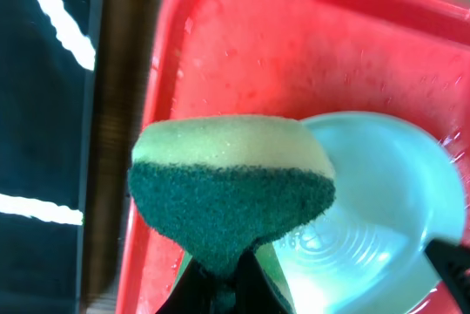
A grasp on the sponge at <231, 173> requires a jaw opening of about 4.9 cm.
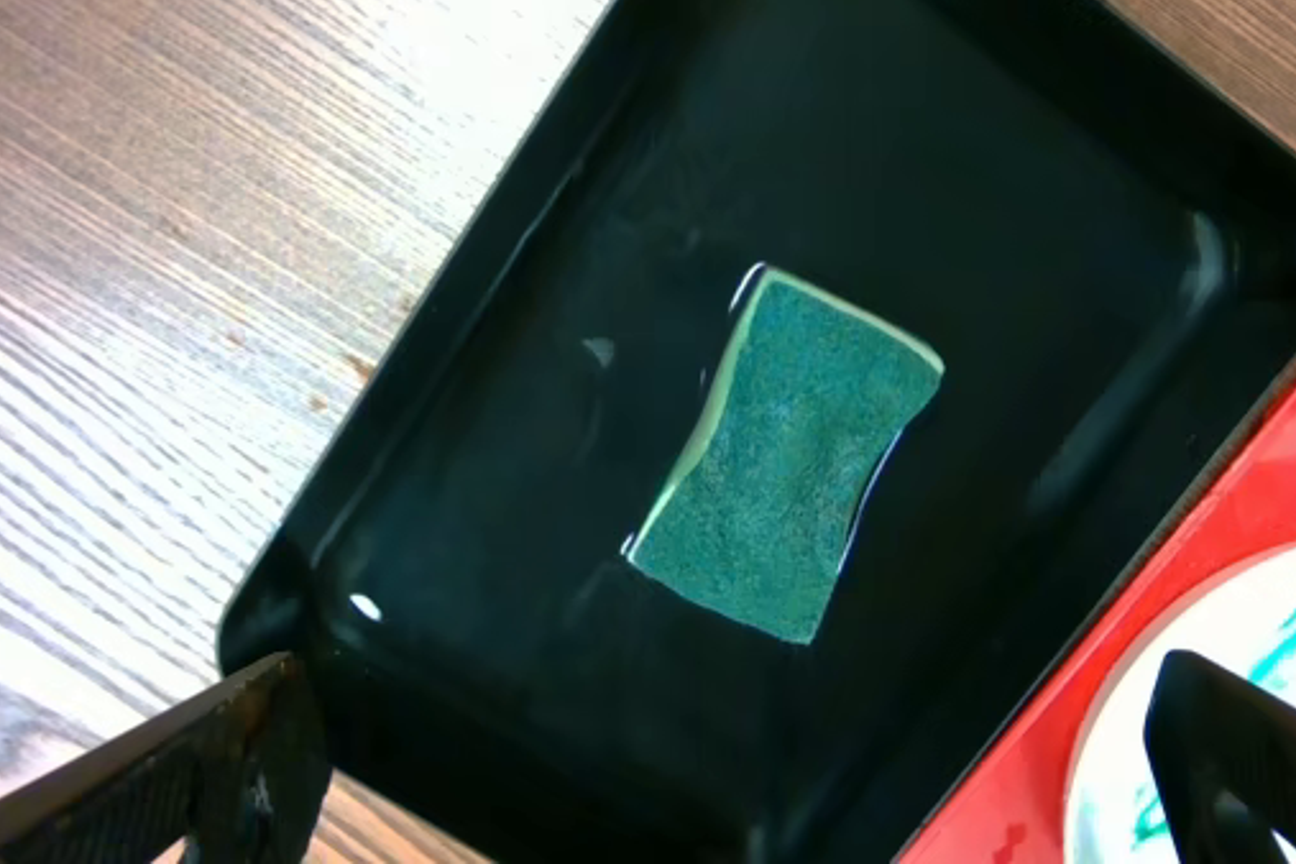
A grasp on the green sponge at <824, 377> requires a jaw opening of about 4.8 cm.
